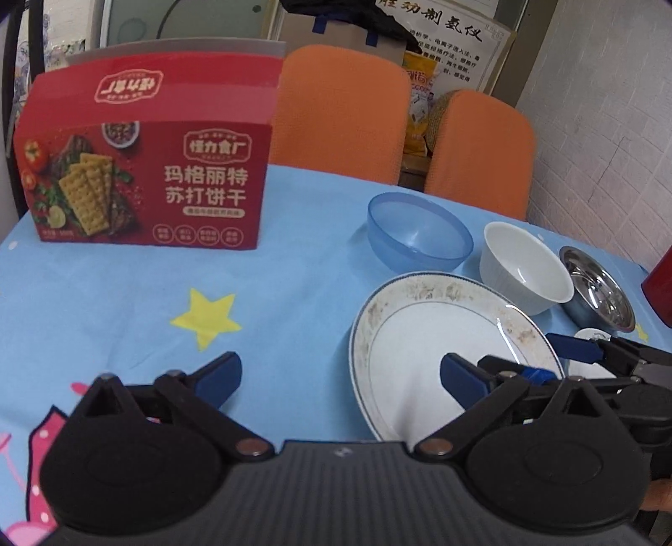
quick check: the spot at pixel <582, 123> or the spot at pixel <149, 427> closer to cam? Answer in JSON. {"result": "spot at pixel <149, 427>"}
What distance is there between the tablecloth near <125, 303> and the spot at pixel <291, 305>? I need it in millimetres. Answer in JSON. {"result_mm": 124}
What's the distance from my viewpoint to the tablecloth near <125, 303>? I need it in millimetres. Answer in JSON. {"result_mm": 182}
